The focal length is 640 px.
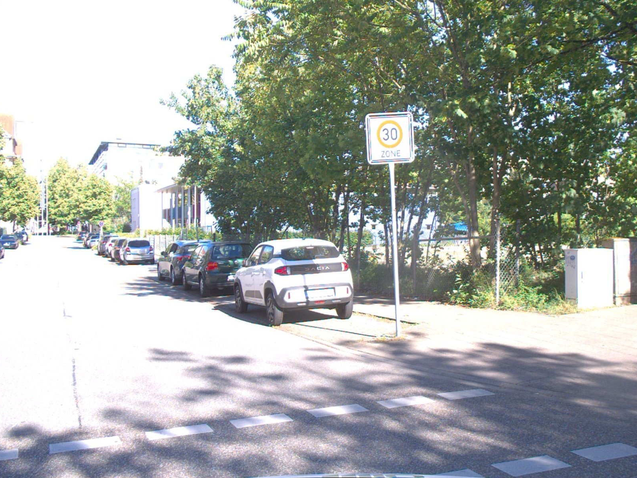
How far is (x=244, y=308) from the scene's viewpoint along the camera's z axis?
45.2 feet

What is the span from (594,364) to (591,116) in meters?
5.59

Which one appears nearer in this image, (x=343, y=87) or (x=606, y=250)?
(x=606, y=250)

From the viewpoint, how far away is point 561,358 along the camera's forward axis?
24.8ft

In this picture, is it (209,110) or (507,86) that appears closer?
(507,86)

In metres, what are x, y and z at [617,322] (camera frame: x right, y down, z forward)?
(4.42, 1.18, 9.37)

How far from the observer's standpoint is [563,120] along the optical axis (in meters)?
13.9

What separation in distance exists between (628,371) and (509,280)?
17.1 ft

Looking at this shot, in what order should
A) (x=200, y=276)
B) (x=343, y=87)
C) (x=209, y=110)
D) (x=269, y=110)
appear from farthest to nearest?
(x=209, y=110), (x=269, y=110), (x=200, y=276), (x=343, y=87)

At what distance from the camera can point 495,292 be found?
11.9 m

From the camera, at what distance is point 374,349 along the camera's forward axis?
857 centimetres

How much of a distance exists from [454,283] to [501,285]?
5.66 feet

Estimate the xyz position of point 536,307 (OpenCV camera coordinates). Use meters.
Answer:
(3.86, 1.16, 11.24)

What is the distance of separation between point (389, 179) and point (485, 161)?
437cm

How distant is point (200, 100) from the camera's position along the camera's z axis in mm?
28189

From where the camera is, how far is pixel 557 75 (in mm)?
12468

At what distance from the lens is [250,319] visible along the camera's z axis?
12697mm

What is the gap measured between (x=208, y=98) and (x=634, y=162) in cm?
2281

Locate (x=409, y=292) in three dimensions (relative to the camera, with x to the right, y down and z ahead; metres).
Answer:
(2.14, 1.19, 14.99)

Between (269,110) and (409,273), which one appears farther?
(269,110)

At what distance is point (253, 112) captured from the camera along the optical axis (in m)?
23.1

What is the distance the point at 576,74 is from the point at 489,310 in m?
4.82

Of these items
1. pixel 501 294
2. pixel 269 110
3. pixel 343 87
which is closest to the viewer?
pixel 501 294
